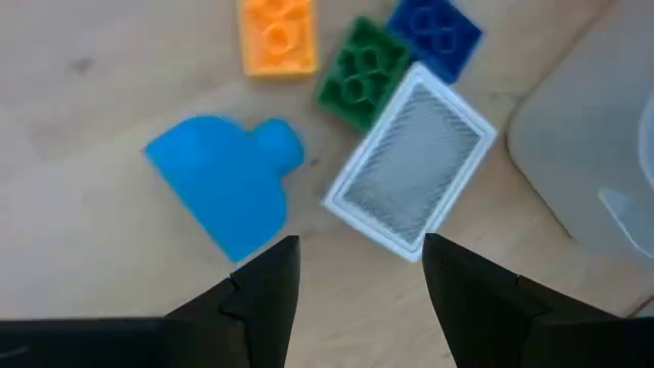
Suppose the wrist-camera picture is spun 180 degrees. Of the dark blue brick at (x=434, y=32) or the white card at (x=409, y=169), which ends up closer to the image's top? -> the white card
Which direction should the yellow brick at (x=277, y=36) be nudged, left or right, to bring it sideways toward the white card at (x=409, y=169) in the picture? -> right
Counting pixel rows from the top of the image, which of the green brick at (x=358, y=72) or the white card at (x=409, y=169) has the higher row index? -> the white card
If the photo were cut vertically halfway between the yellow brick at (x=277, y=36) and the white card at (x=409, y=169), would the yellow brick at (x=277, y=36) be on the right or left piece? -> left
